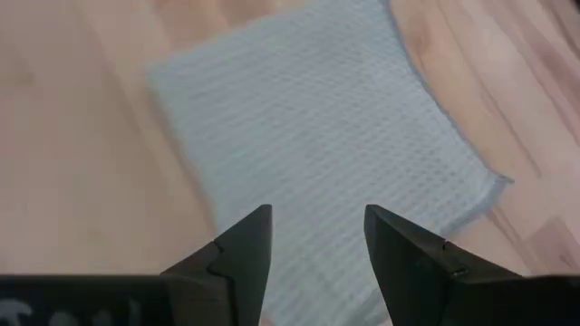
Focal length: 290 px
**Is the surface at x=141, y=156 less than 10 centimetres away from where the picture was taken?**
nope

**Tell me how far into the scene the surface at x=144, y=224 sits, measured from the camera. Tell me briefly.**
Maybe 17.9 centimetres.

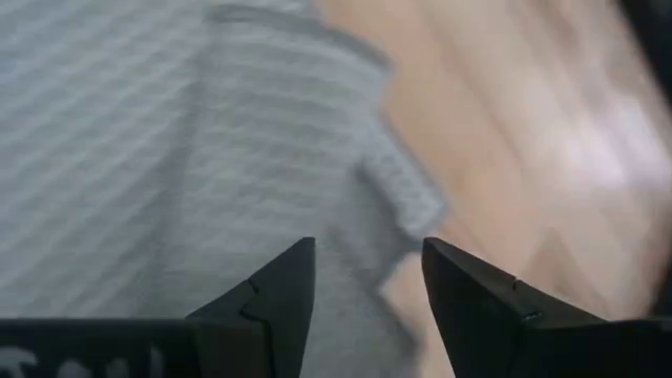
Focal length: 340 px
**Is the surface at x=390, y=353 less than 20 centimetres away from where the picture was taken?**
yep

**Tell me how far into the scene the surface at x=635, y=173 sits, measured from the camera. Tell me briefly.**
Maybe 24.2 centimetres.

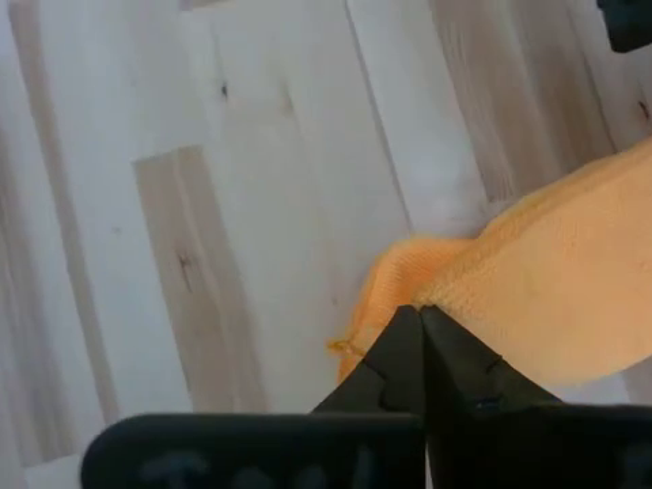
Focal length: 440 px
**Is the surface at x=2, y=122 less than 10 centimetres away from where the picture was taken?**
nope

**Tell me how far into the scene the surface at x=192, y=99 sits, measured from the camera. Tell me briefly.**
Maybe 24.3 centimetres.

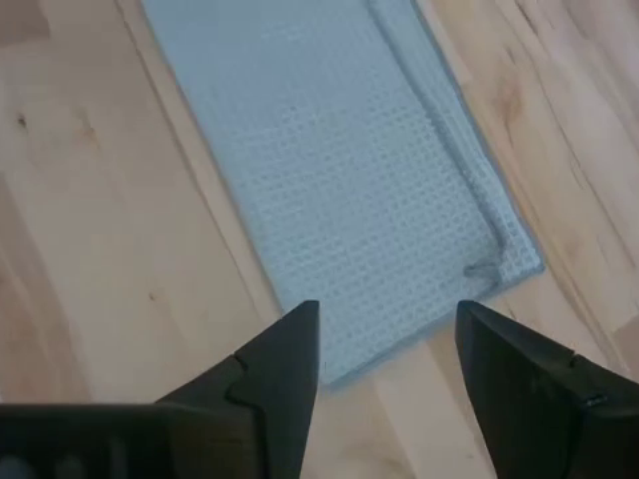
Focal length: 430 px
**Is the surface at x=117, y=383 less than 10 centimetres away from where the picture was taken?**
nope

**Tell me how far into the scene the surface at x=515, y=173 sits, measured from the camera. Tell me briefly.**
Maybe 31.3 centimetres.

